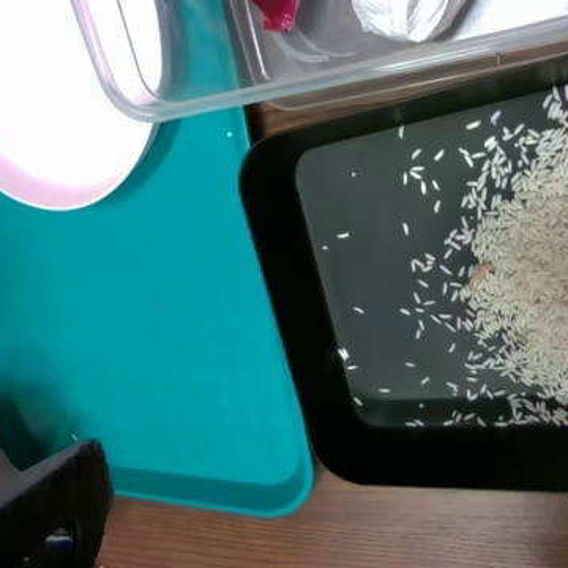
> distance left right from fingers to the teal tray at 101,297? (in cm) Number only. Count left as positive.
+16.5
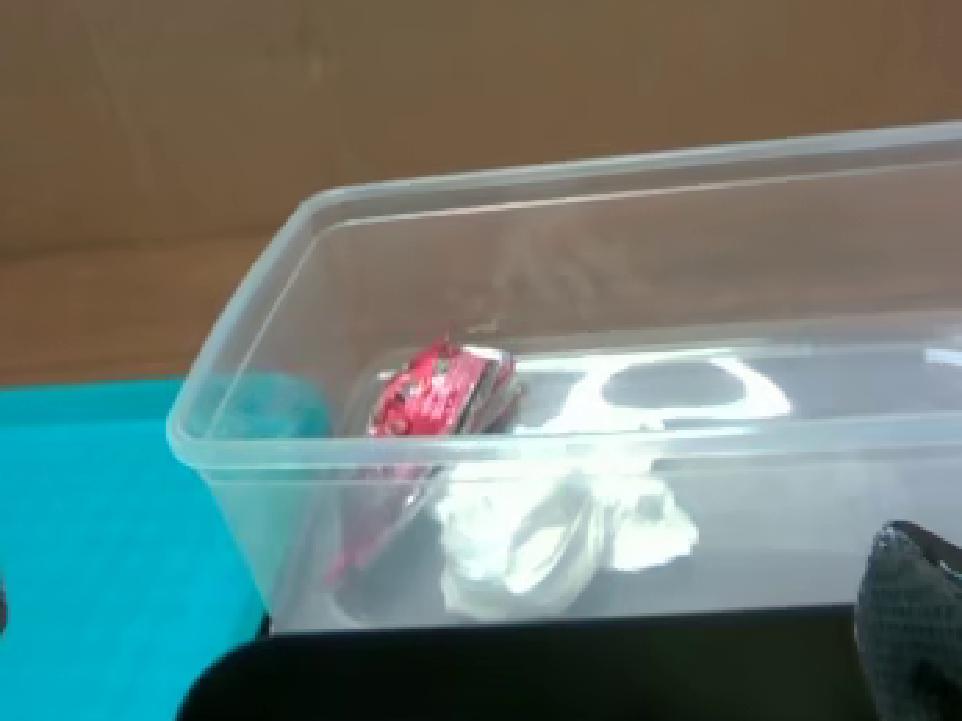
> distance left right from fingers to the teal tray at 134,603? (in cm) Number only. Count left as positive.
+11.4
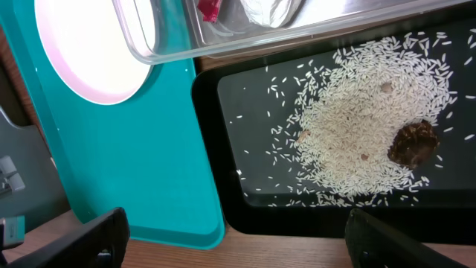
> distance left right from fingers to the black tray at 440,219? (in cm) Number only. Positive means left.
-19.4
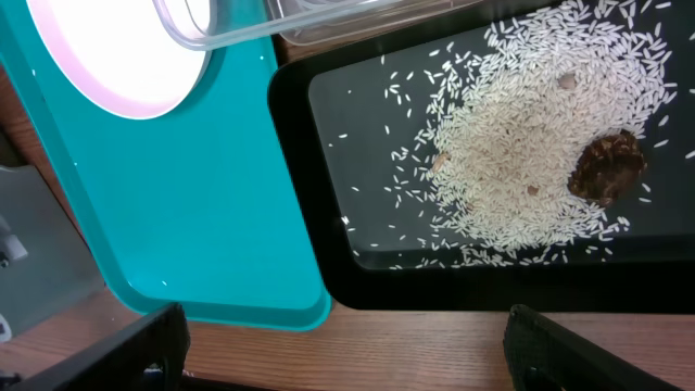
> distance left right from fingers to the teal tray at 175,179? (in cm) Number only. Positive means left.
+16.8
